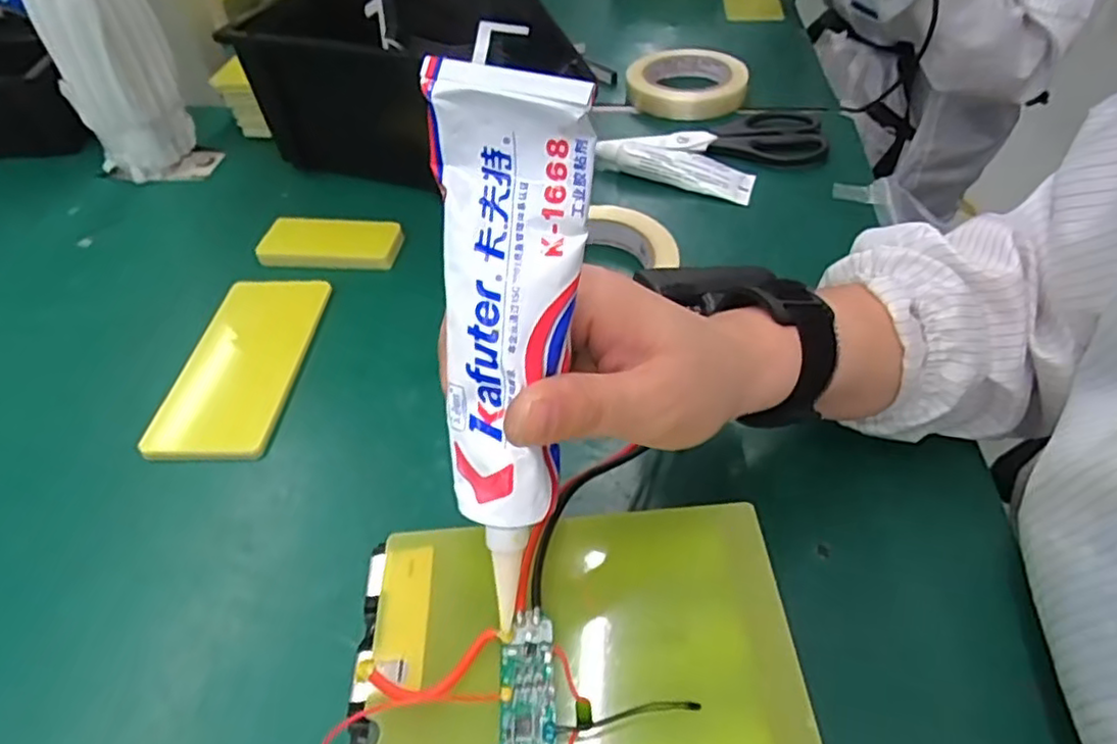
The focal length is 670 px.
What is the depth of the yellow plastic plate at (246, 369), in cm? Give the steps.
Edge pixels: (299, 280), (193, 460)
Real size ~ 13.1 cm
Apparent size = sqrt((299 - 193)**2 + (460 - 280)**2) = 209 px
Distance = focal length * real size / apparent size = 670 * 13.1 / 209 = 42.0 cm
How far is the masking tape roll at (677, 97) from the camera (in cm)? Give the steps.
Edge pixels: (625, 82), (749, 82)
Real size ~ 12.1 cm
Apparent size = 749 - 625 = 124 px
Distance = focal length * real size / apparent size = 670 * 12.1 / 124 = 65.4 cm
